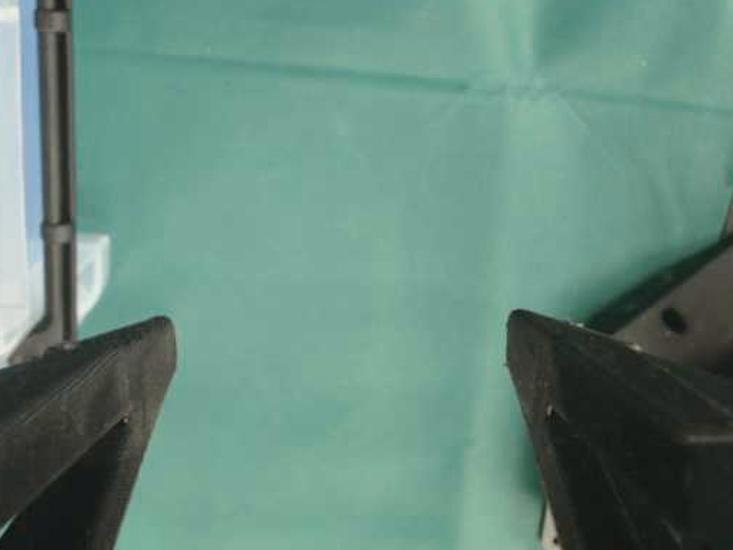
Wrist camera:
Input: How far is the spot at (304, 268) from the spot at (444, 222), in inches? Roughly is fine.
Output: 2
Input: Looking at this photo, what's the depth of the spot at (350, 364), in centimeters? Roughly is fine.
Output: 40
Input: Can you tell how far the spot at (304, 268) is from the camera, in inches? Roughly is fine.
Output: 15
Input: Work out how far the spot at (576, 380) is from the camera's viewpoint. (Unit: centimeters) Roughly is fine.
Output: 13
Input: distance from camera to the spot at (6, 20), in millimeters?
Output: 200
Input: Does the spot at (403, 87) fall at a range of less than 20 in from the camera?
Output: yes
